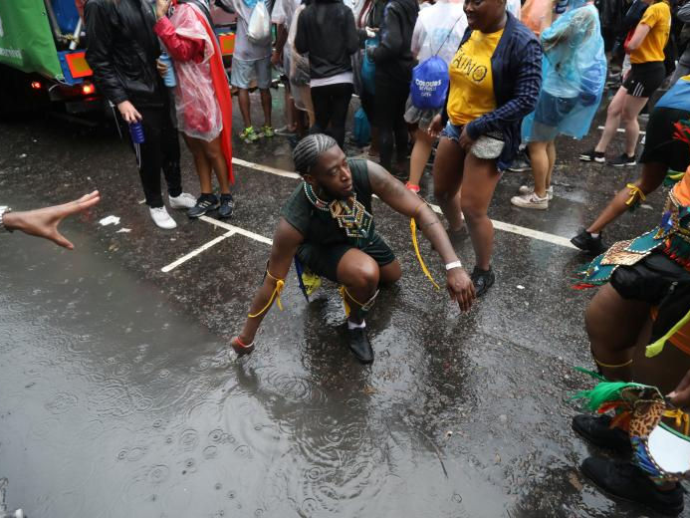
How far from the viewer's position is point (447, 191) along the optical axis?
3630mm

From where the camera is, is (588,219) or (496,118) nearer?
(496,118)

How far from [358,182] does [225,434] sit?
58.0 inches

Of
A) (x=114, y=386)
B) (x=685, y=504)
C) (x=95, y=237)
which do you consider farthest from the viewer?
(x=95, y=237)

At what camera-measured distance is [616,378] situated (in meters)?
2.17

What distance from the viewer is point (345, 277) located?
283 cm

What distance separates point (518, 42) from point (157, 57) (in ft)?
8.96

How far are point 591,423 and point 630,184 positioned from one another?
1619 mm

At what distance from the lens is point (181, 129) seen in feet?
14.0

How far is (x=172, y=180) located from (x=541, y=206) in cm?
339

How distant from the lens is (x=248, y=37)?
5.88 m

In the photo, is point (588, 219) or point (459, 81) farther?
point (588, 219)

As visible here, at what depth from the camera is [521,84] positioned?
2843mm

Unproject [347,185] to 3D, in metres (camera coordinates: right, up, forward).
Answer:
(0.01, 0.36, 2.47)

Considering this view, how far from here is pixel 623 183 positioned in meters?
5.07

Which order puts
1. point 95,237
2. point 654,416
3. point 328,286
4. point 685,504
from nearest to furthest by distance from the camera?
point 654,416 < point 685,504 < point 328,286 < point 95,237

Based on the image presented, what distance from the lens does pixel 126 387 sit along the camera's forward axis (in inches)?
112

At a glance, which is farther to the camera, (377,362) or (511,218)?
(511,218)

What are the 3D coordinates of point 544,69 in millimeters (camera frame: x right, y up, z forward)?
(1708, 1626, 4290)

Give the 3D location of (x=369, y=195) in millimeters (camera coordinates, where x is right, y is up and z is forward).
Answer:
(140, 354, 2811)

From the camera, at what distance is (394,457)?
7.85 ft

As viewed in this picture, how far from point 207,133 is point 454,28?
7.75 ft

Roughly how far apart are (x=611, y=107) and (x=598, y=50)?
4.53ft
